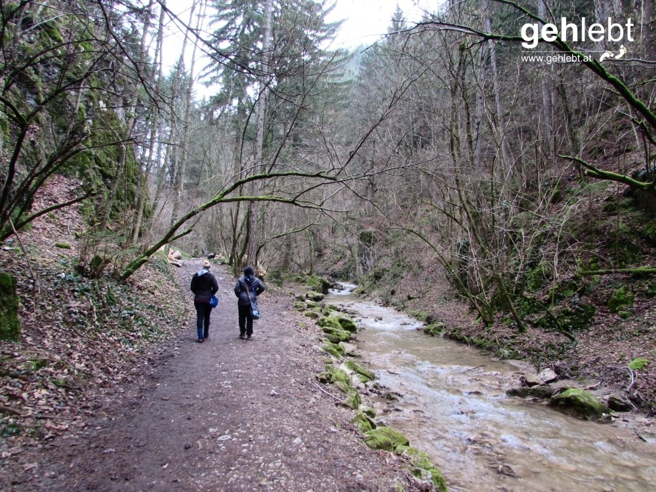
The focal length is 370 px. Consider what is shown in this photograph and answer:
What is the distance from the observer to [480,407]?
282 inches

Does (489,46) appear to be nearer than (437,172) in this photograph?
No

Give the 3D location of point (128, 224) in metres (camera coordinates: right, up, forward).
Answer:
(-5.75, 0.64, 10.66)

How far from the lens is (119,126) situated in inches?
467

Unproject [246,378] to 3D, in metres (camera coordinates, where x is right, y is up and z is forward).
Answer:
(-1.32, -2.14, 5.95)

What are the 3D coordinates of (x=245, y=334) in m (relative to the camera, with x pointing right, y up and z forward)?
(-1.92, -2.06, 8.55)

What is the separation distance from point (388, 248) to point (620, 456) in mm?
18786

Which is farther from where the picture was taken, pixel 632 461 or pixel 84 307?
pixel 84 307

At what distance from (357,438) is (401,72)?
10181 mm

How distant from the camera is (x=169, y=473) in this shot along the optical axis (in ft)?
11.6

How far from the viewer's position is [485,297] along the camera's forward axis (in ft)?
40.7

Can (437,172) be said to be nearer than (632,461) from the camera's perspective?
No

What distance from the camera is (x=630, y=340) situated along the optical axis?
8234 millimetres

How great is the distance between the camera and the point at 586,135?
40.3 ft

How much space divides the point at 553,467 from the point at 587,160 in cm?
1220

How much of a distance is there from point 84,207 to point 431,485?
39.8 ft

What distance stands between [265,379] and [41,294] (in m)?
3.88

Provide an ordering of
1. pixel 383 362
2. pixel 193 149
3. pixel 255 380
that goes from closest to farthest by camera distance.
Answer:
pixel 255 380, pixel 383 362, pixel 193 149

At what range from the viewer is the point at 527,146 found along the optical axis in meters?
12.9

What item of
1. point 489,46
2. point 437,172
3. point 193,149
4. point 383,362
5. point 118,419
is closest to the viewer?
point 118,419

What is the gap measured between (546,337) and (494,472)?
6.18 meters

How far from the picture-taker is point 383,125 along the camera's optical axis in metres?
14.7

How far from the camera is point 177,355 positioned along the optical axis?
714cm
